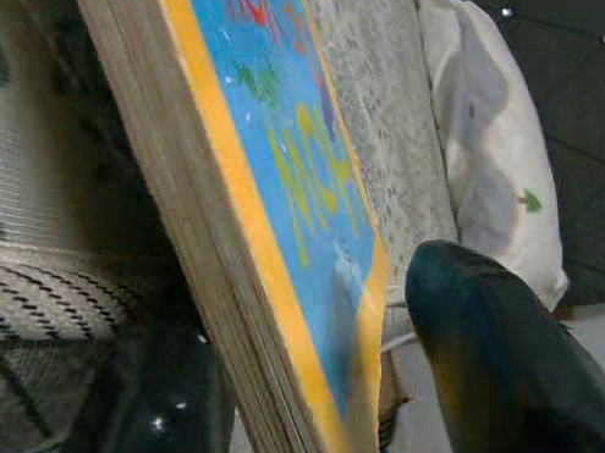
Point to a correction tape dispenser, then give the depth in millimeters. No correction tape dispenser in view, so I can't say.
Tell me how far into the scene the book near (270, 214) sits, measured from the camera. 80 mm.
